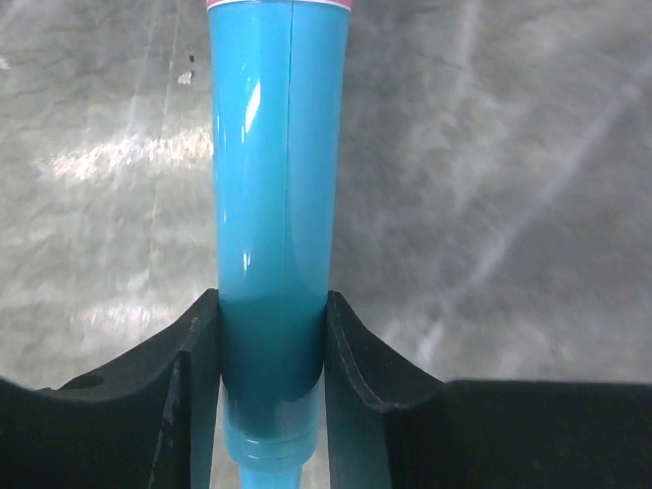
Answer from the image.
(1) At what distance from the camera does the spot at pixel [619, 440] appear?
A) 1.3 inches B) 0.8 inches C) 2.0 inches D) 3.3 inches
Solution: A
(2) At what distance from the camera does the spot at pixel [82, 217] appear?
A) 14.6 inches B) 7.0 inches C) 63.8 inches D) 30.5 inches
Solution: B
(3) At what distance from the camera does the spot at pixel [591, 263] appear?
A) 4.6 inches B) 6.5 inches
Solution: B
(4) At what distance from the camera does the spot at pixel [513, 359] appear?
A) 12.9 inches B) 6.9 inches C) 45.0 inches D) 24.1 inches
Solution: B
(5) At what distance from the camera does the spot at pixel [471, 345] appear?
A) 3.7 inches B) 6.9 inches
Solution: B
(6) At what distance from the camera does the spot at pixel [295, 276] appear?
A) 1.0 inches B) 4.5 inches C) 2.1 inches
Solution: B
